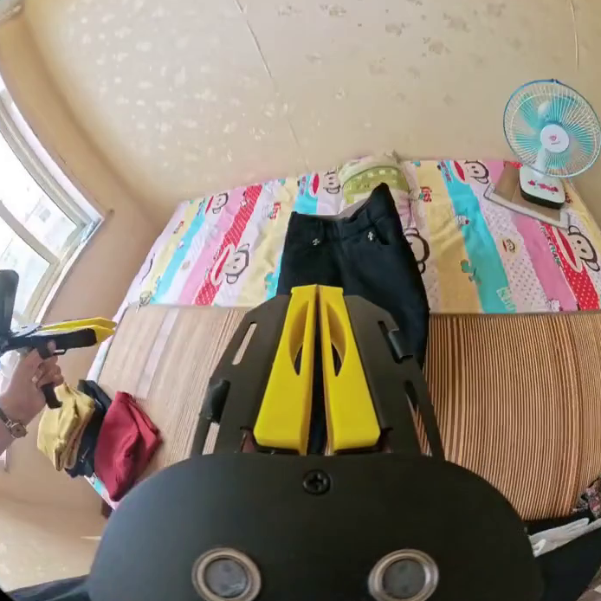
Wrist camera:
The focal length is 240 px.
Q1. Tell me the distance from the viewpoint to the spot at pixel [433, 373]. Answer in centimetres. Digits only.
A1. 44.6

Q2. Tell me the distance from the viewpoint to the spot at pixel [132, 170]. Answer in centimetres. Digits only.
A2. 118.8

Q3. Tell me the distance from the viewpoint to the spot at pixel [487, 308]. Answer in centimetres. Digits only.
A3. 46.3

Q4. Tell me the distance from the viewpoint to the spot at pixel [231, 132]. Answer in centimetres. Digits only.
A4. 91.9

Q5. Tell me the distance from the viewpoint to the spot at pixel [165, 300]. Answer in centimetres. Digits only.
A5. 90.3

Q6. Tell me the distance from the viewpoint to the spot at pixel [168, 272]. Answer in centimetres. Digits only.
A6. 101.4

Q7. So how far is the spot at pixel [433, 373] from the spot at pixel [132, 170] in centimetres? Digits only.
A7. 179.9

Q8. How far is the spot at pixel [334, 84] from me, looking through this camera in centimetres? Digits only.
A8. 66.1

